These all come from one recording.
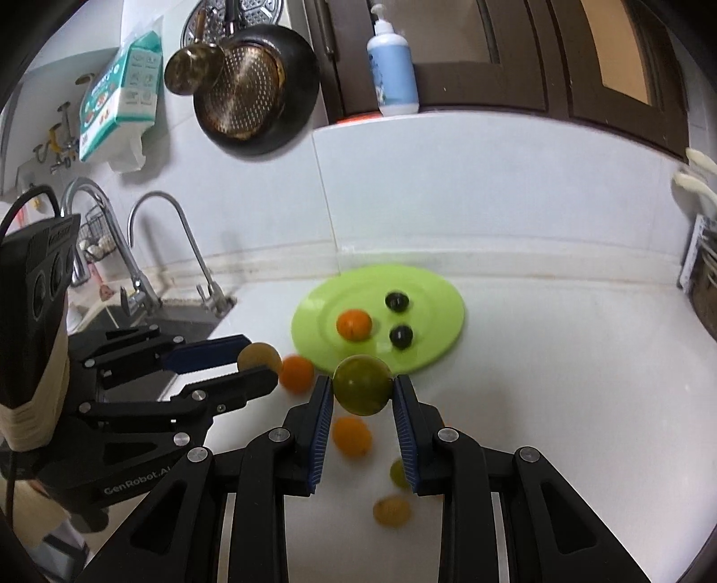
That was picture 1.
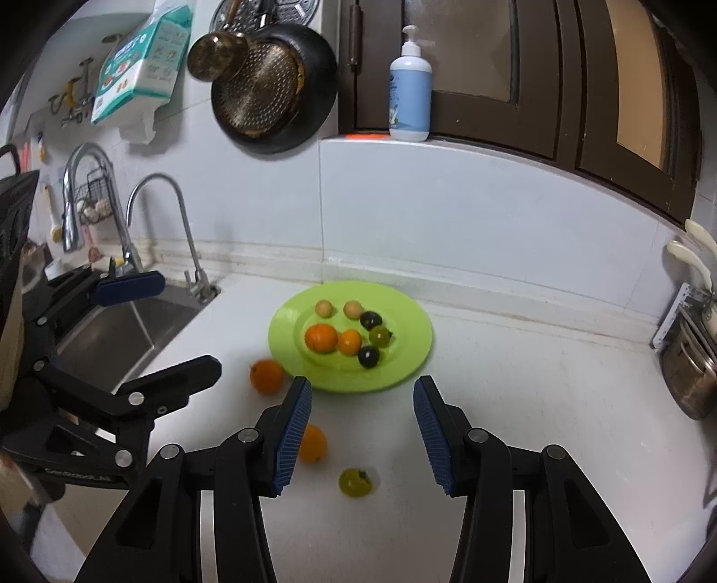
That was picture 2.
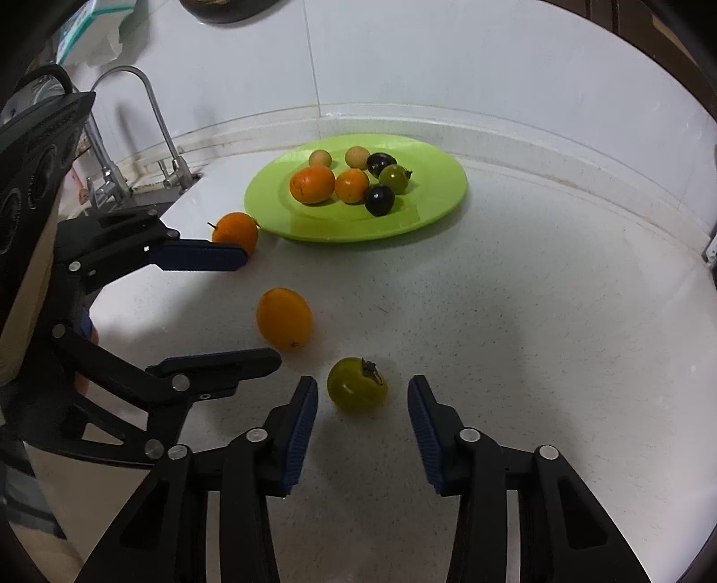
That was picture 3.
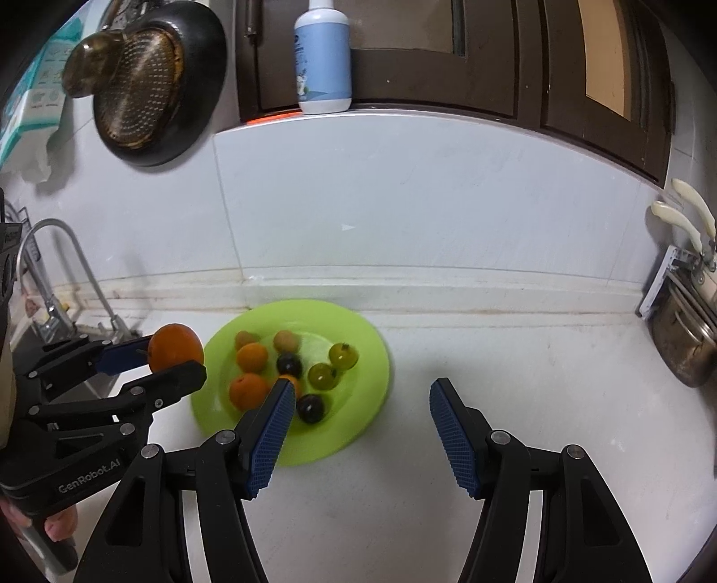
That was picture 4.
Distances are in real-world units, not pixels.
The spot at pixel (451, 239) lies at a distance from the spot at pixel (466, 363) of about 14.7 cm.
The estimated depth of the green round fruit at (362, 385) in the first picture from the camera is 11.4 cm.
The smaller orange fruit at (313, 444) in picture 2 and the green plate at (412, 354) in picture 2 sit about 16.2 cm from each other.
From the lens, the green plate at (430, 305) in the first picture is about 35.0 cm away.
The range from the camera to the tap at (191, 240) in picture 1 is 38.7 cm.
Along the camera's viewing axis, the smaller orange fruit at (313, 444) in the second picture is 22.4 cm out.
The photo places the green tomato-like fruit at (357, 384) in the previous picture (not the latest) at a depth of 12.3 cm.
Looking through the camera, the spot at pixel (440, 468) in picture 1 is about 6.6 cm away.
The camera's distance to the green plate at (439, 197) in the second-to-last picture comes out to 21.6 cm.
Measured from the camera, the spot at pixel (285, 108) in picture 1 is 28.8 cm away.
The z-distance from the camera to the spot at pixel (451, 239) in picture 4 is 31.3 cm.
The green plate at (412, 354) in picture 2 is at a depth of 32.9 cm.
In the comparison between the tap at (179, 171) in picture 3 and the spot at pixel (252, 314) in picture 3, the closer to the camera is the spot at pixel (252, 314) in picture 3.
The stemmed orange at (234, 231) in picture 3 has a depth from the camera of 18.7 cm.
